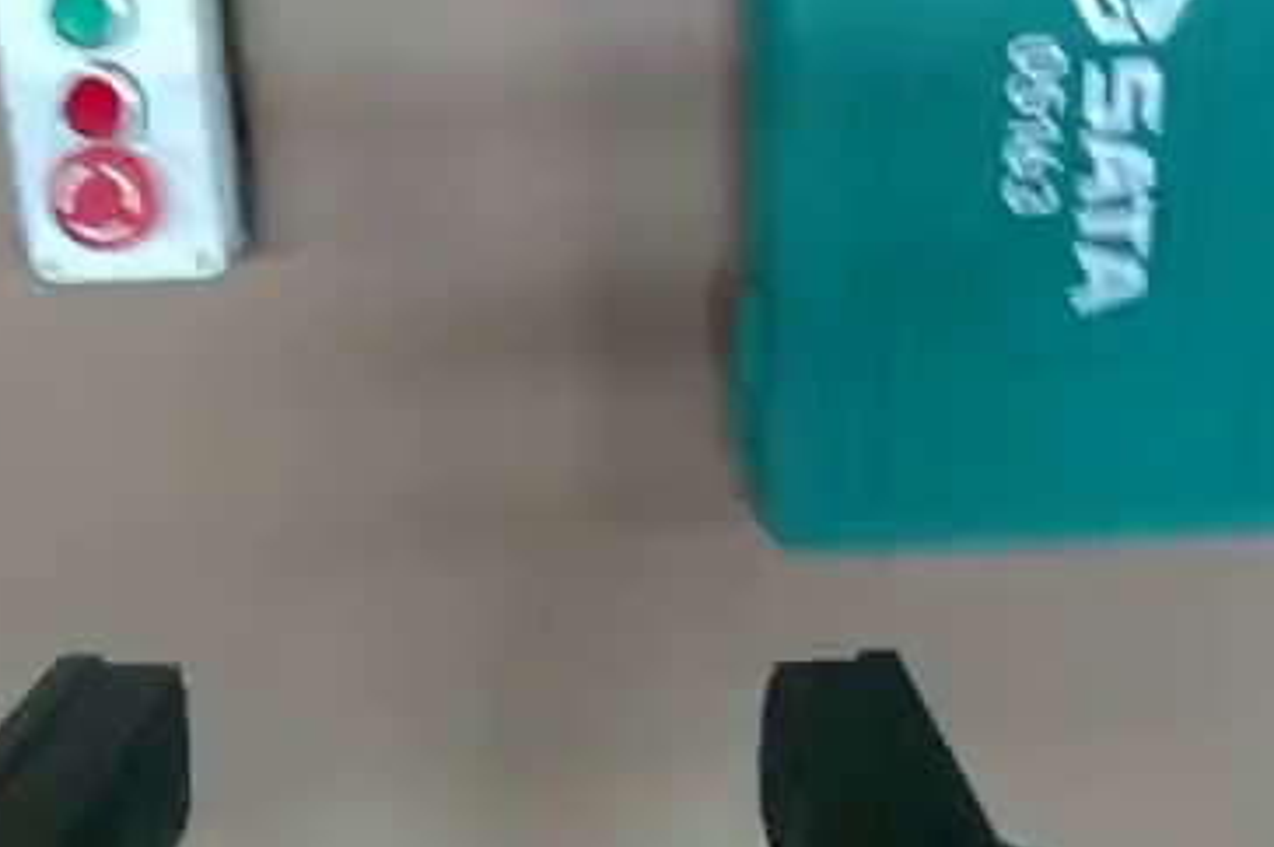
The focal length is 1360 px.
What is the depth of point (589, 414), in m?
0.60
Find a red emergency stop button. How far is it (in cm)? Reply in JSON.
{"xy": [106, 197], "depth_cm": 48.6}
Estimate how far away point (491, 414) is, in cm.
59.7
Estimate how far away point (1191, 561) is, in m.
0.62
